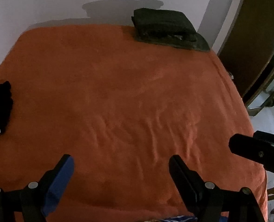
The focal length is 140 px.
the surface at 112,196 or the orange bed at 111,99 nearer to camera The surface at 112,196.
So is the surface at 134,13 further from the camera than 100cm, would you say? No.
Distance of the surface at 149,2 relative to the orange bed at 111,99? Roughly 88.8cm.
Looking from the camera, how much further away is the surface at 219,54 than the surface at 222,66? Roughly 45.6cm.
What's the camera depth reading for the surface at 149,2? Roughly 86.0cm.
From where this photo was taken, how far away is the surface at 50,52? Roughly 60.5cm.
